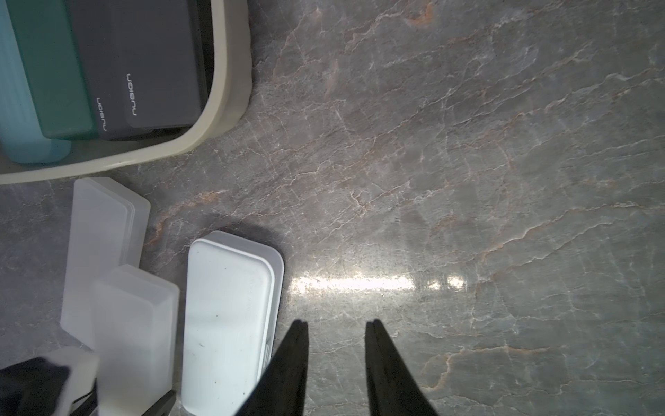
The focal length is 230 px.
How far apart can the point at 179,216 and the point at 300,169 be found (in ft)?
0.48

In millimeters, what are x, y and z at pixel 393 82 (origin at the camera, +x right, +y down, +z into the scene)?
(47, -87, 182)

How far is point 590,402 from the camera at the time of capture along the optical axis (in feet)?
0.64

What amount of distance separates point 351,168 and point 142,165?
0.734 feet

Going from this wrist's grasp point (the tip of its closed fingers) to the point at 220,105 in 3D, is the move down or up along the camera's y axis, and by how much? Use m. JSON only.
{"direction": "up", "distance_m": 0.109}

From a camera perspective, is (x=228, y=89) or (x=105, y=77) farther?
(x=105, y=77)

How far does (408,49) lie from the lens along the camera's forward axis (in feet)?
0.58

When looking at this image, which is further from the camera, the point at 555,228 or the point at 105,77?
the point at 105,77

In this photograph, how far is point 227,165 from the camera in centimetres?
22.5

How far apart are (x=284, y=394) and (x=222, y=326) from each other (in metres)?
0.20

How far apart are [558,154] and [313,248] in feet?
0.67

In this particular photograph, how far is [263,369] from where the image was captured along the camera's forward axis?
23.1 centimetres

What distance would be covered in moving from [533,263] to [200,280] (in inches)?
11.26

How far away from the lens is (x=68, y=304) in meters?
0.28

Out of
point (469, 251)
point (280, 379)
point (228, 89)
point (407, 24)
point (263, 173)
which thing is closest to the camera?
point (280, 379)

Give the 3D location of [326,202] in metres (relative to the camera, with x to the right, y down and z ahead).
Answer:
(-0.007, -0.001, 0.211)

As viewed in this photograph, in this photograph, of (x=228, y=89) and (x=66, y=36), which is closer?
(x=228, y=89)

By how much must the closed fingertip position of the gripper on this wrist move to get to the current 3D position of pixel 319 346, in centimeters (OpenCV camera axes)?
(-1.5, 8.8, 14.6)

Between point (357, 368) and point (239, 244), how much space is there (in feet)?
0.54

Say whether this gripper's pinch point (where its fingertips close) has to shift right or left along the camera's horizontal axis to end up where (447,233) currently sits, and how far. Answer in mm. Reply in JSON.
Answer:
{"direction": "right", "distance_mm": 94}

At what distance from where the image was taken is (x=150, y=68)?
0.16 m

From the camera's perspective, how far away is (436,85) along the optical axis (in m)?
0.18

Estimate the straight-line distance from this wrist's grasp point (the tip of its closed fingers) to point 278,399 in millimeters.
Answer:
40

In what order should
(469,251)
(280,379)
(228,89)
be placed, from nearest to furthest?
(280,379) → (228,89) → (469,251)

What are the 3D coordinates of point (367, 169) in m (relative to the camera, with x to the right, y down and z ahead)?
(0.029, -0.026, 0.198)

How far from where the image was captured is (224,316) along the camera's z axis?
0.22 metres

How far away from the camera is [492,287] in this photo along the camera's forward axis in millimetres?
195
